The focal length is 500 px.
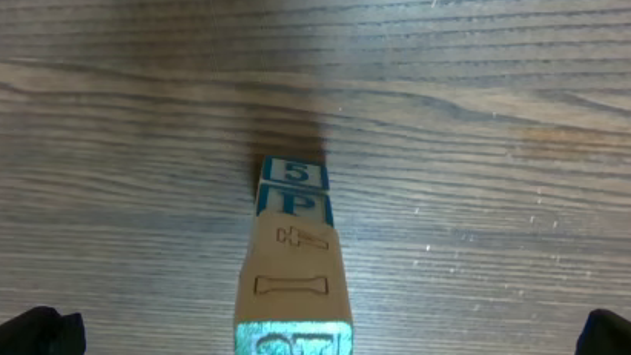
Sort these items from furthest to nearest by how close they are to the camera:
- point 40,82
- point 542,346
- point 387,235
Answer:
1. point 542,346
2. point 387,235
3. point 40,82

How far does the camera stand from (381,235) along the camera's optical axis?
0.836ft

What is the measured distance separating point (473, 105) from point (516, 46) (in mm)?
31

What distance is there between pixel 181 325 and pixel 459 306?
15.1cm

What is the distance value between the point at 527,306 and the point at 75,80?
256 mm

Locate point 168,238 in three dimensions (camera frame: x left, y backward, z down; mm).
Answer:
(74, -251, 31)

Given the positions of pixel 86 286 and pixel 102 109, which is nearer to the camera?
pixel 102 109

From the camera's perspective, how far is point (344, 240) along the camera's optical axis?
25.5 centimetres

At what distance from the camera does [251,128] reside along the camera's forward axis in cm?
23.0

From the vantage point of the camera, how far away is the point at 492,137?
236 millimetres

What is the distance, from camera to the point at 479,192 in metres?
0.25

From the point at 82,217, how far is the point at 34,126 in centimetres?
4.9

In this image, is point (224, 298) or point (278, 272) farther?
point (224, 298)

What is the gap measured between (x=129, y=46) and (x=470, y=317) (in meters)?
0.22

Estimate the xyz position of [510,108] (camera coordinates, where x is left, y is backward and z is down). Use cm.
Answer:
(-9.0, -23.0, -3.2)

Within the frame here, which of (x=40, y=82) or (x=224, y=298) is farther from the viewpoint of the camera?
(x=224, y=298)

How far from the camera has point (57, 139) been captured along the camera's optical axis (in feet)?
0.75

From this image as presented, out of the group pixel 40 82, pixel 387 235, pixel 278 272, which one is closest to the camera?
pixel 278 272

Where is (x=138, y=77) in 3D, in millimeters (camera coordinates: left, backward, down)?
(78, -219, -44)

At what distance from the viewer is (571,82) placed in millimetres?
226

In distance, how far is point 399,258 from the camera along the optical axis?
26.0cm

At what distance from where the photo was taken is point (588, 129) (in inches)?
9.28

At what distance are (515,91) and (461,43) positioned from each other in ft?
0.11
